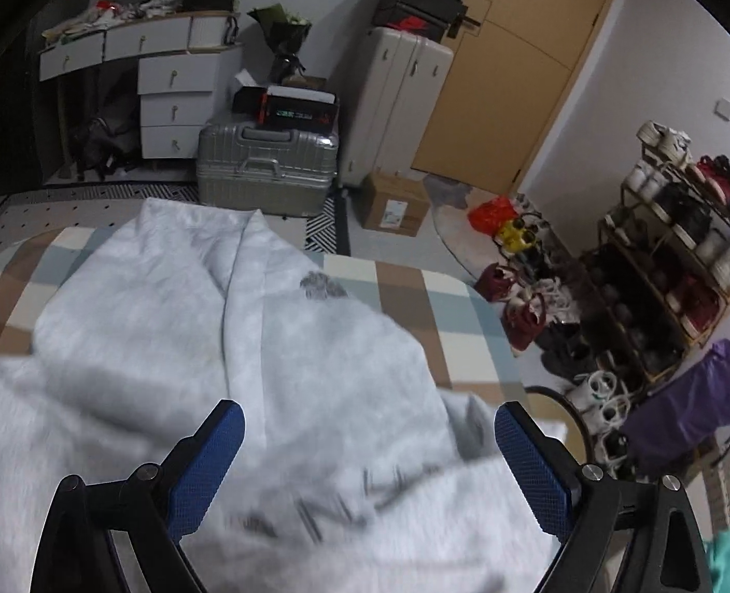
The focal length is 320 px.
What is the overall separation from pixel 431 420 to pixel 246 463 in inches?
4.84

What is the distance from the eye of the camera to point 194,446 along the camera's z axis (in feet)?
0.249

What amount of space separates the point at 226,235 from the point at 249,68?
1.317 metres

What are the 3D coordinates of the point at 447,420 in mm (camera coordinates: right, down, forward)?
(57, 86, 205)

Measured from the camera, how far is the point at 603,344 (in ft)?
3.311

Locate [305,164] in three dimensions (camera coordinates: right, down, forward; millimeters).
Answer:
(-185, -413, 927)

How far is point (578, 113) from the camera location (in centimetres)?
135.0

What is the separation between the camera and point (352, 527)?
15.2 centimetres

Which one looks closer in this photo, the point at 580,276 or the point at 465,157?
the point at 580,276

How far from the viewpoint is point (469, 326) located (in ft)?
1.161

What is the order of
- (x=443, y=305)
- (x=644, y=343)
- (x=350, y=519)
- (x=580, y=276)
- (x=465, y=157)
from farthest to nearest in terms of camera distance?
(x=465, y=157) → (x=580, y=276) → (x=644, y=343) → (x=443, y=305) → (x=350, y=519)

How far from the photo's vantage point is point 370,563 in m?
0.137

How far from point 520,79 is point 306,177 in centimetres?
136.4

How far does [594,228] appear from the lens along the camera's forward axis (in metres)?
1.296

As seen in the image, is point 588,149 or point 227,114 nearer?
point 227,114

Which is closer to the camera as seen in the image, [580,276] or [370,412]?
[370,412]

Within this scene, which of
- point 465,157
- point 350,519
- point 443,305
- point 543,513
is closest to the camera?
point 543,513

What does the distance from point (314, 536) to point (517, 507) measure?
14.8 cm

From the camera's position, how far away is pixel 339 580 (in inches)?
5.17

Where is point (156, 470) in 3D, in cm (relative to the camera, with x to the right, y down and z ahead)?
(-5.6, 4.5, 6.2)

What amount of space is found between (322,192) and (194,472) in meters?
1.032

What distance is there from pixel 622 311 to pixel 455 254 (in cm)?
71.2

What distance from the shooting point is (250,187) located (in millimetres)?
955
